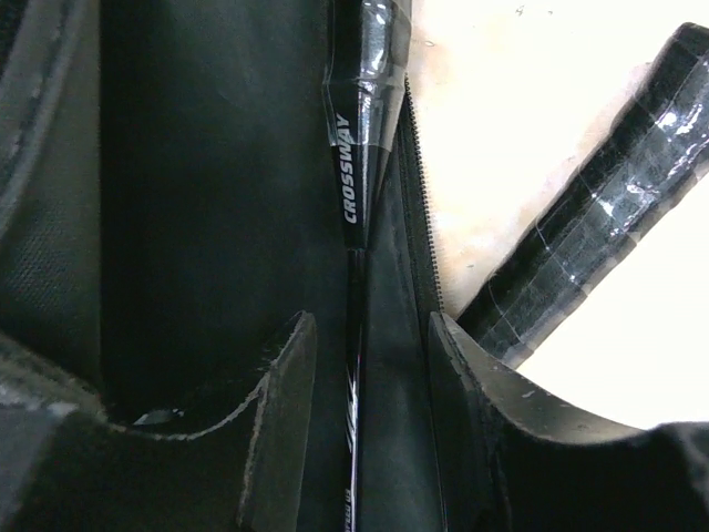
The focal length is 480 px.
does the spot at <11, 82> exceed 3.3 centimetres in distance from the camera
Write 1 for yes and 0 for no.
1
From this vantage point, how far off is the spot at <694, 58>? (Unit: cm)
~10.5 centimetres
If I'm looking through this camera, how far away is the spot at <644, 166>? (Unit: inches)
~4.5 inches
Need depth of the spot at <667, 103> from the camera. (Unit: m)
~0.110 metres
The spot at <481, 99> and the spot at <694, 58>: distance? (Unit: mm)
~60 millimetres
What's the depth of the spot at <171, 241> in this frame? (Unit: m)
~0.185 metres
